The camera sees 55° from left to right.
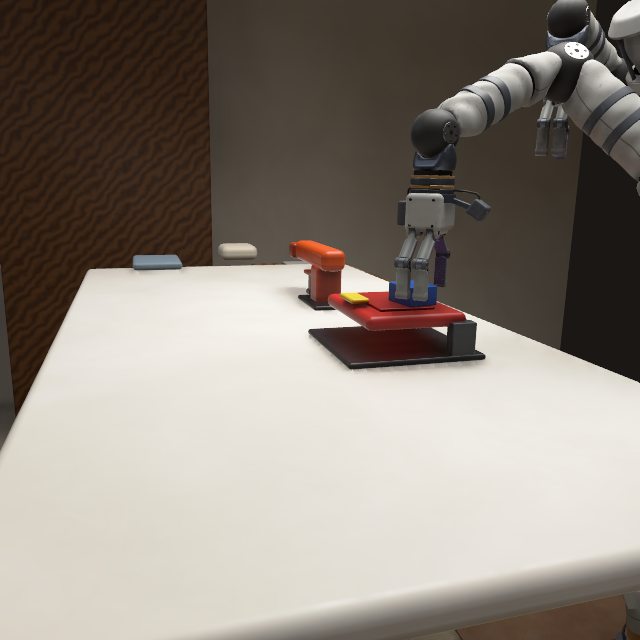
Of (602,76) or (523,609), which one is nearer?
(523,609)

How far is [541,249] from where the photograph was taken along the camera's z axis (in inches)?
131.57

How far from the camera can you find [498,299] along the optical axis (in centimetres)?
333.2

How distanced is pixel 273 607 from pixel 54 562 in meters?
0.160

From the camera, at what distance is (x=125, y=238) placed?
7.563 feet

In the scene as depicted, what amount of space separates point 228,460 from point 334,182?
8.153ft

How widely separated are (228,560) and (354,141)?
2.698 m

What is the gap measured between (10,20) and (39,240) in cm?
73.5

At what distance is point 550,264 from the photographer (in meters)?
3.379

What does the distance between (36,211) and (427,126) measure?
179.0 cm

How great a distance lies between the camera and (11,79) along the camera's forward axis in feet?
6.853

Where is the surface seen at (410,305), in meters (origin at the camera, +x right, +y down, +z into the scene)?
(0.135, -0.022, 0.914)

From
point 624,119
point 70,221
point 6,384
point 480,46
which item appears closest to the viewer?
point 624,119

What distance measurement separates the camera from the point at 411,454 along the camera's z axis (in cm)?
59.9

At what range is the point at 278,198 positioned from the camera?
9.415 feet

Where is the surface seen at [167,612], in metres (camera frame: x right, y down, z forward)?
(-0.093, 0.179, 0.375)

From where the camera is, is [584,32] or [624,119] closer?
[624,119]

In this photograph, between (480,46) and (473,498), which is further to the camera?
(480,46)

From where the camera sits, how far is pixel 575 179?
3.308 metres

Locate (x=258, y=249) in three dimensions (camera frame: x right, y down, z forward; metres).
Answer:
(-0.291, -0.333, 2.895)

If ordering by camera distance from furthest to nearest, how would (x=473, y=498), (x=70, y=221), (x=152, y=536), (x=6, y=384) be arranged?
1. (x=6, y=384)
2. (x=70, y=221)
3. (x=473, y=498)
4. (x=152, y=536)

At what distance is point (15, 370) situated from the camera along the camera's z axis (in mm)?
2294

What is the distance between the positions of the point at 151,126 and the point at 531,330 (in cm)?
229.5
